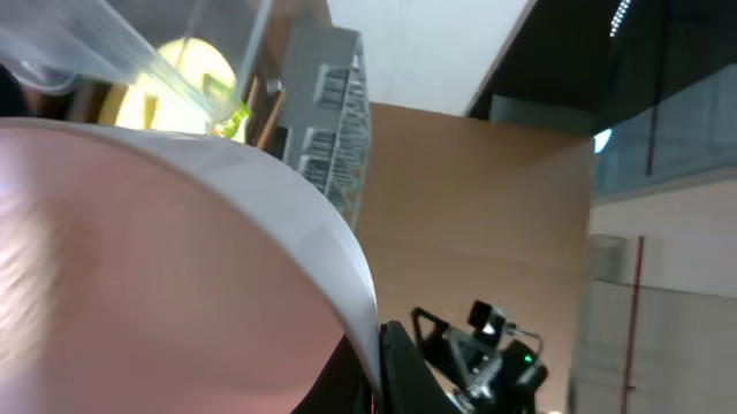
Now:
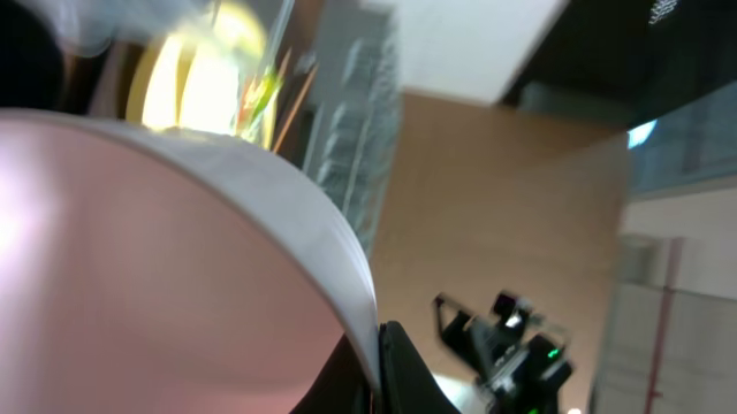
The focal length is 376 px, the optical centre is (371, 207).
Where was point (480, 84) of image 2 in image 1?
[449, 98]
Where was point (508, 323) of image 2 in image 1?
[485, 330]
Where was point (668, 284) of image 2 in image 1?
[637, 281]
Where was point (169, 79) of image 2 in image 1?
[139, 112]
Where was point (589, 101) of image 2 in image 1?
[552, 111]
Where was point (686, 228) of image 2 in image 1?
[650, 227]
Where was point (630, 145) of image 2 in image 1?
[596, 150]
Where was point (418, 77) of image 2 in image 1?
[387, 96]
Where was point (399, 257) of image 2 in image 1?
[377, 268]
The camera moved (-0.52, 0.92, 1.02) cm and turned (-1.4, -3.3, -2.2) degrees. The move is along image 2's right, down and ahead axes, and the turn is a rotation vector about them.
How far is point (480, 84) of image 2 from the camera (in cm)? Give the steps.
Match in image 1: (449, 98)
Lens distortion: small
Without the rotation = (449, 98) rotated by (1.4, 3.3, 2.2) degrees = (477, 90)
Disparity in y = 90 - 84 = 6 px, too small to triangulate
Depth by eye ~ 98.6 cm
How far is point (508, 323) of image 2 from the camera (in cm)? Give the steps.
Match in image 1: (485, 330)
Lens distortion: small
Without the rotation = (485, 330) rotated by (1.4, 3.3, 2.2) degrees = (503, 327)
Disparity in x = 503 - 508 = -5 px, too small to triangulate
Depth by eye ~ 53.1 cm
